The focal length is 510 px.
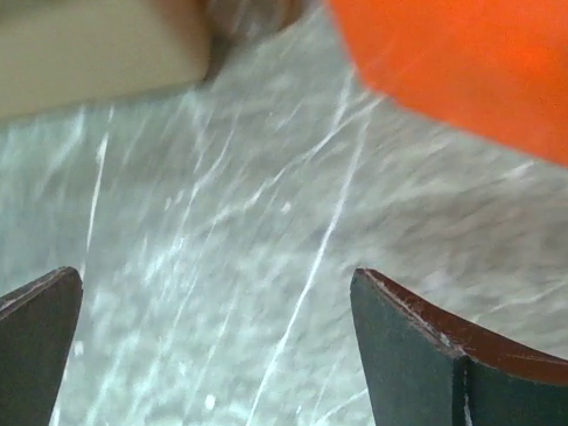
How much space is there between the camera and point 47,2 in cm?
30.5

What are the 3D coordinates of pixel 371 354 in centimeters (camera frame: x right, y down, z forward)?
(2.2, 3.6, 13.0)

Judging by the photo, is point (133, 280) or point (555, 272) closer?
point (555, 272)

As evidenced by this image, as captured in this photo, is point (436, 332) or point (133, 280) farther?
point (133, 280)

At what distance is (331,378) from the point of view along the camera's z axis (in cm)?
28.6

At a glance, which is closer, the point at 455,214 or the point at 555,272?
the point at 555,272

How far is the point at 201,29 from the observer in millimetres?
378

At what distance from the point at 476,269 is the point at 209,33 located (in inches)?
10.21

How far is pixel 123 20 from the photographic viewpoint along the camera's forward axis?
32.3 cm

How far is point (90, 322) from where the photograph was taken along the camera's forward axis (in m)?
0.35

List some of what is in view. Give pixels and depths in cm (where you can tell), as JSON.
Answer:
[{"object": "table", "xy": [216, 284], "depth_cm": 33.3}, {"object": "bin wall", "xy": [525, 44]}]

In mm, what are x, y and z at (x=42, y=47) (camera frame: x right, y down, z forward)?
(-175, -120, 350)

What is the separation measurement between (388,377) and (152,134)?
330 mm

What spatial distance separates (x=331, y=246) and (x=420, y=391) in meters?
0.22

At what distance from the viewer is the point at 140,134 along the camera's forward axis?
408 mm

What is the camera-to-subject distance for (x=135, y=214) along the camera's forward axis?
37.7 centimetres

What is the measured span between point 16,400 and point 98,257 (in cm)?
28.3

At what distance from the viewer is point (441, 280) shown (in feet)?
0.95
